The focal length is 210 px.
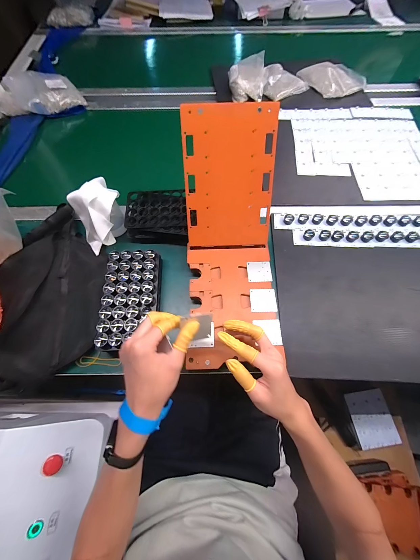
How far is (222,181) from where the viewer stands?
387 mm

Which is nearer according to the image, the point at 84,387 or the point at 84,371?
the point at 84,371

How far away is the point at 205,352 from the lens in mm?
368

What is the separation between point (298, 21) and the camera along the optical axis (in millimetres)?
915

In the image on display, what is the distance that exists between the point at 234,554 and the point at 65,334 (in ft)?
1.45

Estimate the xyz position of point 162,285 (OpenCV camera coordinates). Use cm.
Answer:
(-10.1, 1.1, 45.3)

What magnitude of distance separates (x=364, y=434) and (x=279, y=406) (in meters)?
0.77

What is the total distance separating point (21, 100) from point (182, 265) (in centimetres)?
71.9

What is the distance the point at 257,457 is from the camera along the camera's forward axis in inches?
18.13

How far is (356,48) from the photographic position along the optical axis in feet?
4.09

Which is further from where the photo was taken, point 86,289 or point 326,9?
point 326,9

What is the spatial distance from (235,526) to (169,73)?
5.138 feet

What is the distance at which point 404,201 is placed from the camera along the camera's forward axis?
528 millimetres

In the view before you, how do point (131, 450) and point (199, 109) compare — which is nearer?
point (131, 450)

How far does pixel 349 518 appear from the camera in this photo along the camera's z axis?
30.1cm

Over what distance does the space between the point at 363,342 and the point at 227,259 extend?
0.29m

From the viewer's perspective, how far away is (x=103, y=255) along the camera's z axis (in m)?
0.47

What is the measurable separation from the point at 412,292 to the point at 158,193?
577 mm

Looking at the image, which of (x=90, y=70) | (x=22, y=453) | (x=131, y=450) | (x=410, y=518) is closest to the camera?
(x=131, y=450)

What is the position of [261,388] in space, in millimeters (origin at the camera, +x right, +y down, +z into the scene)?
(70, 147, 288)

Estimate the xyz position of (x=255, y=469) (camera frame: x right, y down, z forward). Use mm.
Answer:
(97, 403, 451)

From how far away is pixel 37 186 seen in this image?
2.635ft

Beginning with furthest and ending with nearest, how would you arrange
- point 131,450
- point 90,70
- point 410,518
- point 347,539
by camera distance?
1. point 90,70
2. point 410,518
3. point 347,539
4. point 131,450
